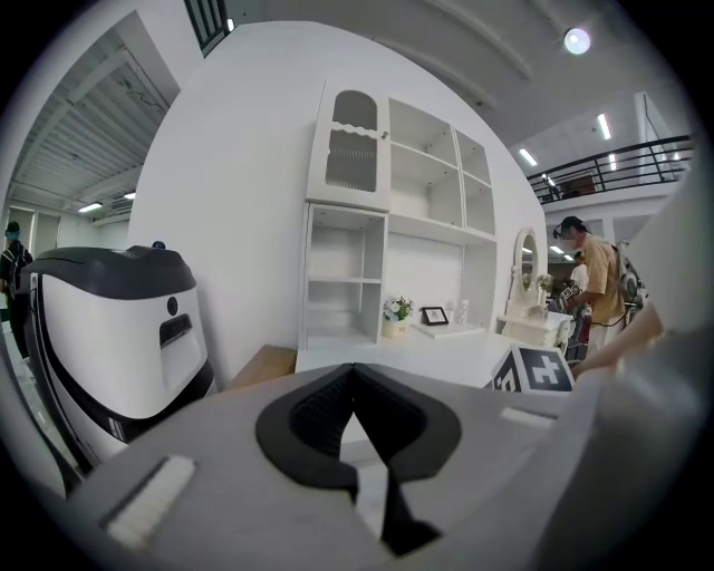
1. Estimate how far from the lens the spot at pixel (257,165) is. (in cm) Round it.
66 centimetres.
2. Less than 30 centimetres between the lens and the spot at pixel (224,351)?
No.
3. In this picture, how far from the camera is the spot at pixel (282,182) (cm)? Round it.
70 centimetres.
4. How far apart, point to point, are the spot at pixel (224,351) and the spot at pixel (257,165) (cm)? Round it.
94 centimetres.
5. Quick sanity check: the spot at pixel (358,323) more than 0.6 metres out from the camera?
Yes.
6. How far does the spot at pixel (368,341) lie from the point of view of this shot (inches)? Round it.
25 inches.
